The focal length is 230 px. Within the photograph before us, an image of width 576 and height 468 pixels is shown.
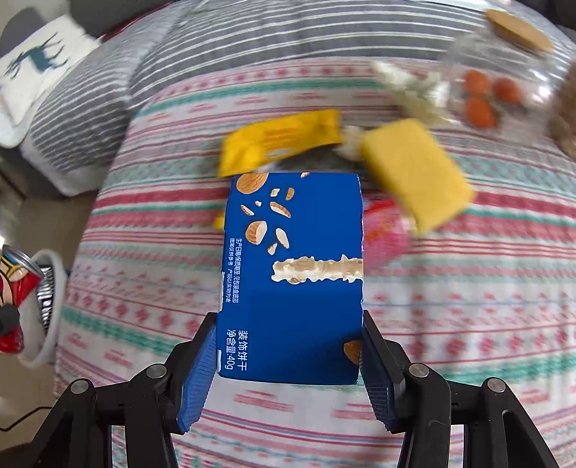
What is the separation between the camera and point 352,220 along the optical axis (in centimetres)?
10.8

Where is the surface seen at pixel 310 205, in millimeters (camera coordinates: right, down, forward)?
(10, -13, 111)

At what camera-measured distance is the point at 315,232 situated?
10.7cm

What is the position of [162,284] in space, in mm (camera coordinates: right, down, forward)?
(-123, 49, 223)

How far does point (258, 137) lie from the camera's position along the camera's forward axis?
232mm

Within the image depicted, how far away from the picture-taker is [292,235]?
0.108m

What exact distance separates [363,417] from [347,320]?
11.8 centimetres

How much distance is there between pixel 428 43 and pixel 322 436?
51.9 cm

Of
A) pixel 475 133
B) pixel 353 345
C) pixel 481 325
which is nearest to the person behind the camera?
pixel 353 345

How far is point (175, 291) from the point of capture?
0.715ft

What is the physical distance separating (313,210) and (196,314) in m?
0.157

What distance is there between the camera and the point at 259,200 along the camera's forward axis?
11.4cm

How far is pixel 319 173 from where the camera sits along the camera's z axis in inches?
4.50

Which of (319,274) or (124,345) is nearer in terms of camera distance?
(319,274)

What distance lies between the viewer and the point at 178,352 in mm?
78

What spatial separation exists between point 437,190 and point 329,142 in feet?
0.338

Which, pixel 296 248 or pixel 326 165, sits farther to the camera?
pixel 326 165

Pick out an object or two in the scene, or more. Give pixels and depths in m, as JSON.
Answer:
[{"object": "yellow sponge", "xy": [414, 174], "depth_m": 0.163}, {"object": "yellow wrapper", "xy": [280, 140], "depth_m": 0.227}]
